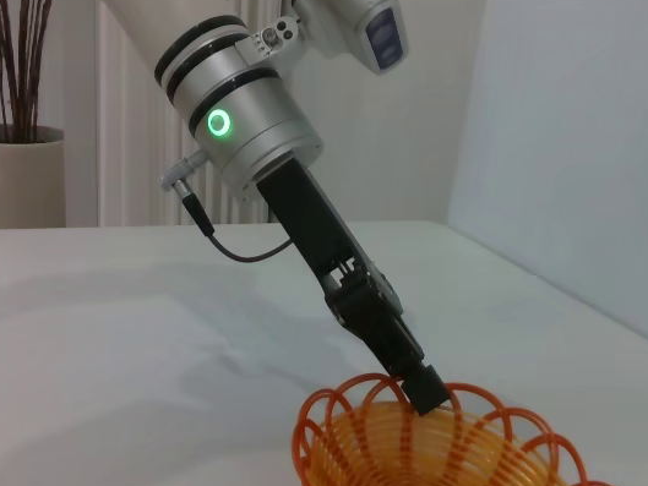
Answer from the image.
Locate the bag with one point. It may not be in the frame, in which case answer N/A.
N/A
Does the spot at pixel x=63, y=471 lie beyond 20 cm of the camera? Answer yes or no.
Yes.
